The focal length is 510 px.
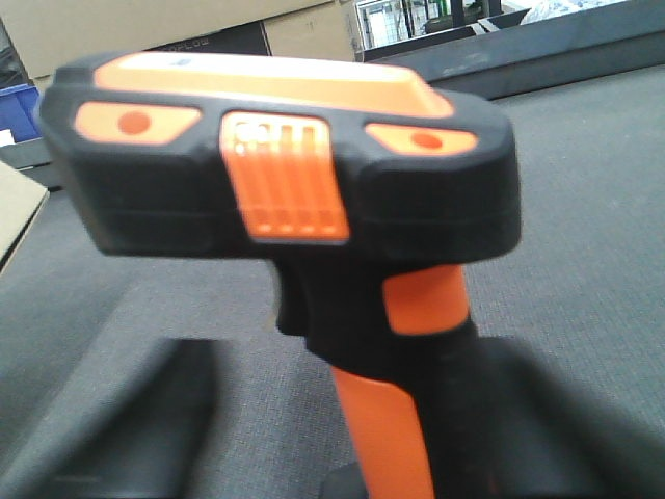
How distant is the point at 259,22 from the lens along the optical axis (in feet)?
2.362

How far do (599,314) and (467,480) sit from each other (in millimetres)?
173

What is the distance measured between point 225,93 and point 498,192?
6.6 centimetres

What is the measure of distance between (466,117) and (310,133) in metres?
0.038

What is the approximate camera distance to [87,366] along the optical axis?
0.351m

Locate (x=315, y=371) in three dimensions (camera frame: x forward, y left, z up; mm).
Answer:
(293, 11, -79)

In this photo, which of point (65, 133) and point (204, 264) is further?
point (204, 264)

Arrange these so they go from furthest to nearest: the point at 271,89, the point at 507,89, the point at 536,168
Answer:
the point at 507,89
the point at 536,168
the point at 271,89

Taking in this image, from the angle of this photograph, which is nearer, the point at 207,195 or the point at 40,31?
the point at 207,195

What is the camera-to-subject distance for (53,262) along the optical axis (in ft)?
1.766

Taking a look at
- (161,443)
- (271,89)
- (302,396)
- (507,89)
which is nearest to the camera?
(161,443)

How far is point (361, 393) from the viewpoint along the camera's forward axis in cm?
15.8

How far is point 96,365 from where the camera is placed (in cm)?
35.0

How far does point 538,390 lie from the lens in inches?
4.25

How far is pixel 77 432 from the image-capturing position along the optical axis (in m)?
0.295

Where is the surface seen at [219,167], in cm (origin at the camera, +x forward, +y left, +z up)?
(10.8, 2.4, 1.4)

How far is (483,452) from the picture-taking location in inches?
5.10

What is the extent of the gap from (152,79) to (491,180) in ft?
0.266

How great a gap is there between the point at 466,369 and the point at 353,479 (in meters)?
0.073

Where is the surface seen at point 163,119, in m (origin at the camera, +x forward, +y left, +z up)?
(0.112, 0.037, 0.025)

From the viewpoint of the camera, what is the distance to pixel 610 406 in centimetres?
22.9

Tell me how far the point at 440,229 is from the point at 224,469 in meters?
0.191

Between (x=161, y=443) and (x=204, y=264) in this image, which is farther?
(x=204, y=264)
